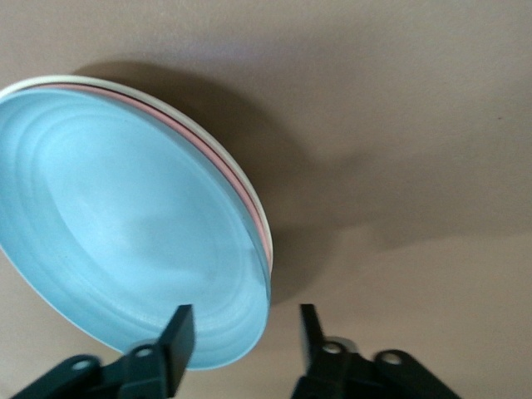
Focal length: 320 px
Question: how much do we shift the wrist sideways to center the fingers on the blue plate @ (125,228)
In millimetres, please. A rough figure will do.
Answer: It's 91 millimetres left.

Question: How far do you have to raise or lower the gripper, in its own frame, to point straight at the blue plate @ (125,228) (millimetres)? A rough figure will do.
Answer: You need 32 millimetres up.

